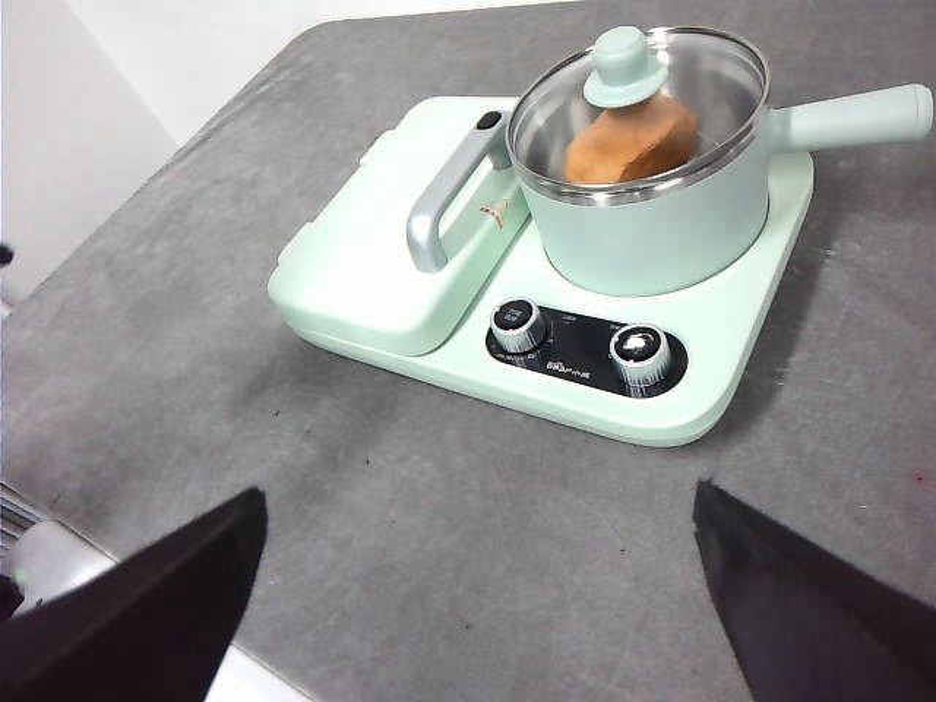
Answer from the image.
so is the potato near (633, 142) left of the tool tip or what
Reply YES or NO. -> NO
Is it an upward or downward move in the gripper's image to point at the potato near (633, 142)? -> Up.
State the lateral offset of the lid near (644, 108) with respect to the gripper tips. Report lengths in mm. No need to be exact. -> Something like 98 mm right.
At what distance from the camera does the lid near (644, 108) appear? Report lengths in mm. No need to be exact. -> 397 mm, roughly.
